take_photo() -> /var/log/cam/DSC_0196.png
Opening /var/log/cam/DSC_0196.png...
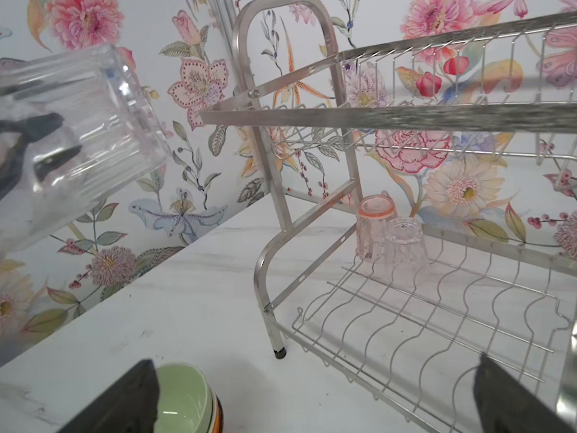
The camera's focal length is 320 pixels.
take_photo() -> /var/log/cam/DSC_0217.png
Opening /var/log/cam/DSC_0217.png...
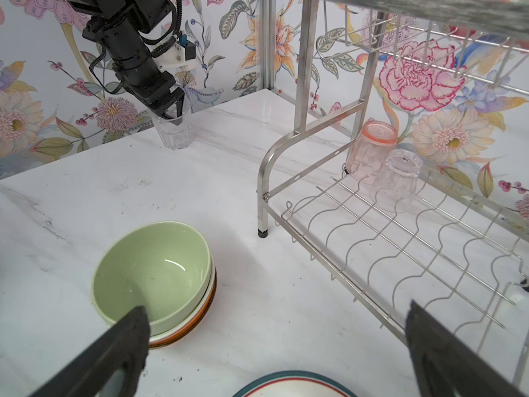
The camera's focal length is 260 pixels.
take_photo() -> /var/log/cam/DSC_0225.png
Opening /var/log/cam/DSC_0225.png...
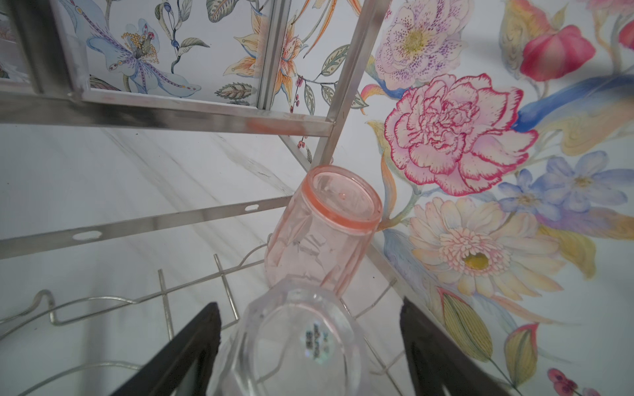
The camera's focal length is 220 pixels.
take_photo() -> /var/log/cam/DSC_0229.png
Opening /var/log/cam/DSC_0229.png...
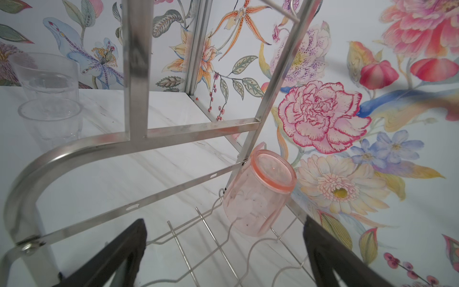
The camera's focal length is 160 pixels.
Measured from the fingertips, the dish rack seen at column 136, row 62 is 0.103 m away.
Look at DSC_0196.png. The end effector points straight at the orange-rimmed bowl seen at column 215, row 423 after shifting 0.092 m to the left and 0.244 m down.
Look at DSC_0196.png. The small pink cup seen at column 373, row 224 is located 0.391 m from the end effector's fingertips.
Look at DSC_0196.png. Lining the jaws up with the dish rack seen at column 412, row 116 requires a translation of 0.053 m to the right and 0.046 m up.
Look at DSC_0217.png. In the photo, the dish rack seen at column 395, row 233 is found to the right of the gripper.
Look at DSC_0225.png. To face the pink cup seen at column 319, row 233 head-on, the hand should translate 0.008 m to the right and 0.004 m up.
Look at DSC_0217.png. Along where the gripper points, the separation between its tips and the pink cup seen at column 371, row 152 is 0.317 m.
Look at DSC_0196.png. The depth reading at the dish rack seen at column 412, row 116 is 0.164 m.
